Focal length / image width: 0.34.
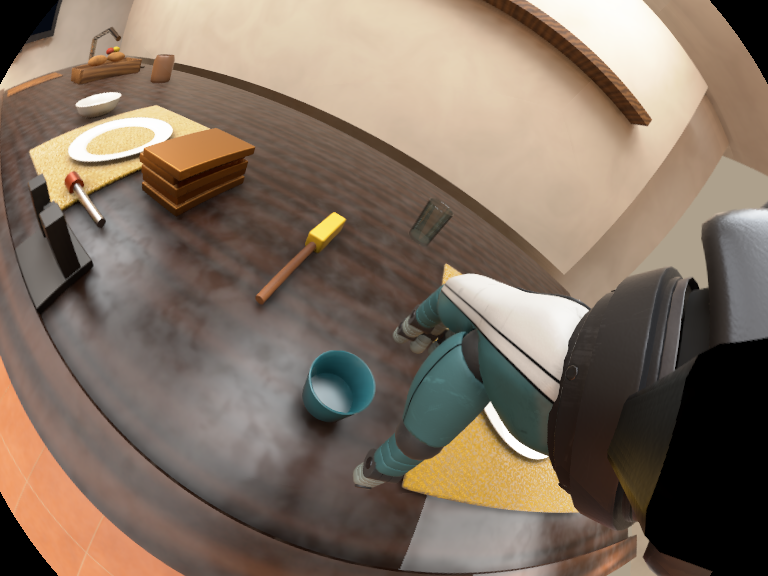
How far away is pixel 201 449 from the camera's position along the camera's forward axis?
0.564ft

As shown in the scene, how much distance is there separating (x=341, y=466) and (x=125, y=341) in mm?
277

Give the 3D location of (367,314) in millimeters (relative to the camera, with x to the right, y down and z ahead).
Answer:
(-25, 40, 397)

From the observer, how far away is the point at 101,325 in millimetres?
171

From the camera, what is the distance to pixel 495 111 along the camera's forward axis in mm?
918

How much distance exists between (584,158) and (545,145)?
0.724ft

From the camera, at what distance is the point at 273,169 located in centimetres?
55.0

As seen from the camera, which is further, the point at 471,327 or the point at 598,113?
the point at 598,113

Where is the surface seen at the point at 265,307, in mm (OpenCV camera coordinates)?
(-154, 25, 316)

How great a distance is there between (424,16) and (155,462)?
154.5 cm

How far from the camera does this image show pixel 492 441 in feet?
1.06

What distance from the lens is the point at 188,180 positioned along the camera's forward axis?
312 millimetres

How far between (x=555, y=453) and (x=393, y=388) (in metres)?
0.31

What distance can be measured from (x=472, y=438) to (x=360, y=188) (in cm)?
64.7

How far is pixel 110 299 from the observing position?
0.19 m

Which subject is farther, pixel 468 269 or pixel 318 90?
pixel 318 90

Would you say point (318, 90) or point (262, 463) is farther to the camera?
point (318, 90)

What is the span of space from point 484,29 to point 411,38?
337mm

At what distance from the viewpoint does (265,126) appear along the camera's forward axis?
721 mm

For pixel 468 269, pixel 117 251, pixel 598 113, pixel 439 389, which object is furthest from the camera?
pixel 598 113

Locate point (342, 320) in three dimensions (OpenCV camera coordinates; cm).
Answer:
(-5.9, 4.6, 36.6)

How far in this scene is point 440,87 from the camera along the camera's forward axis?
920mm

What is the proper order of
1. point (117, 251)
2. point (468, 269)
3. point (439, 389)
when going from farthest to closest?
1. point (468, 269)
2. point (117, 251)
3. point (439, 389)
